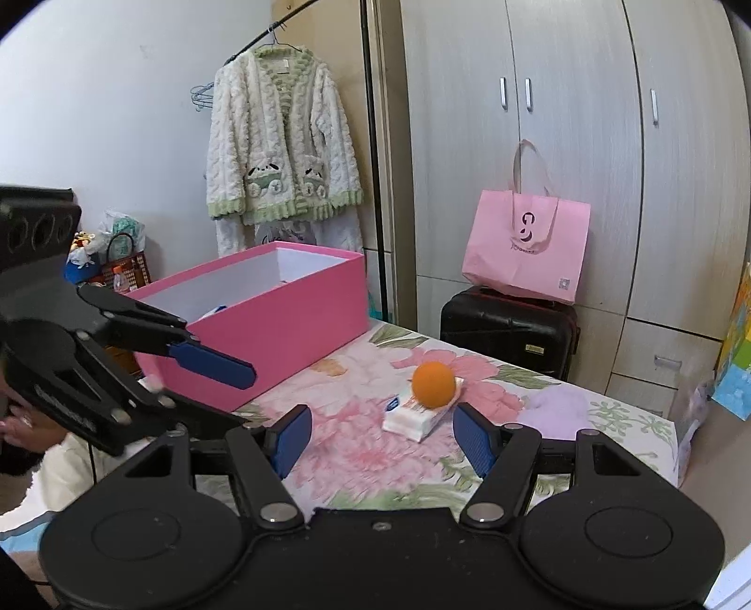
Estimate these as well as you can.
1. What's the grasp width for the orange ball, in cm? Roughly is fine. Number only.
4
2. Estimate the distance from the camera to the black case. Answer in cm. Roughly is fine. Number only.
78
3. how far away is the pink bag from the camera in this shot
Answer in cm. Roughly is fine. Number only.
81
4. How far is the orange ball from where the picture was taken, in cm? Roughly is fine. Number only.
30
